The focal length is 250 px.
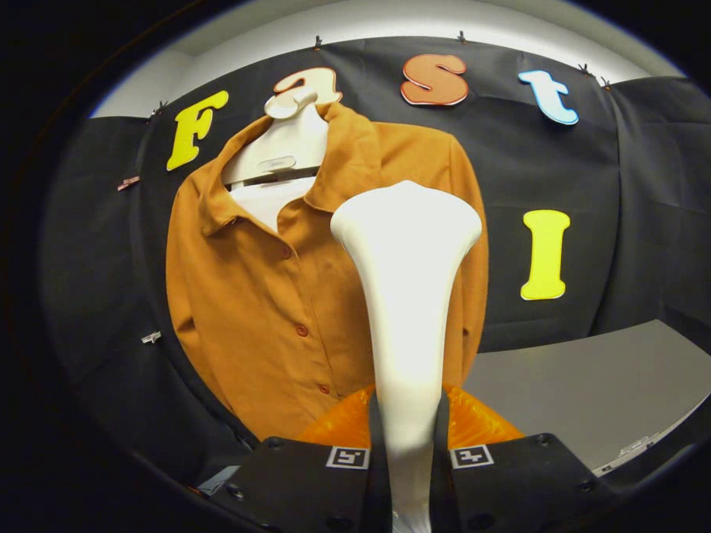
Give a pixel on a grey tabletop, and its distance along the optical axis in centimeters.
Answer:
(592,388), 19.4 centimeters

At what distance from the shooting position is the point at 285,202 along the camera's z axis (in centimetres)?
25.6

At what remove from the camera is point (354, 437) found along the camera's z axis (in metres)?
0.08

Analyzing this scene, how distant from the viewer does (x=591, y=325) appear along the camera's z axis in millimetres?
615

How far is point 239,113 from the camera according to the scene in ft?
2.09

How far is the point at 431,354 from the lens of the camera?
107mm

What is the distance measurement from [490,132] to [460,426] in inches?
29.84

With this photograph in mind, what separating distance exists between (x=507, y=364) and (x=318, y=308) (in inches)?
11.94

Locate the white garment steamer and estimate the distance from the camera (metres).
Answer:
(406, 279), 0.115 metres

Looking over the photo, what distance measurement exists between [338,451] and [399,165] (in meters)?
0.26

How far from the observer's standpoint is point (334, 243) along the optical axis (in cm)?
25.6

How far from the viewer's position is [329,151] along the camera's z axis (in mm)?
225

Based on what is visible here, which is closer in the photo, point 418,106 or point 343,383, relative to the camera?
point 343,383

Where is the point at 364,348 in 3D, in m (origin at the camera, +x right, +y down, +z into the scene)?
(0.007, 0.103, 0.267)

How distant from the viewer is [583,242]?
0.55 meters

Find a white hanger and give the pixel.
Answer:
(285, 143)

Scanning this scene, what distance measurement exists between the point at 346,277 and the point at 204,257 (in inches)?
7.60

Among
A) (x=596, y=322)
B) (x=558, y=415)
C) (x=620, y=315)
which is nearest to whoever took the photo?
(x=558, y=415)

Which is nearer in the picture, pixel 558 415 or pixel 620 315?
pixel 558 415

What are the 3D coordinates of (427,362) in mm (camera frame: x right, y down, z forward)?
(31, 51, 105)

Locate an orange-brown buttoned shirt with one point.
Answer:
(258,294)
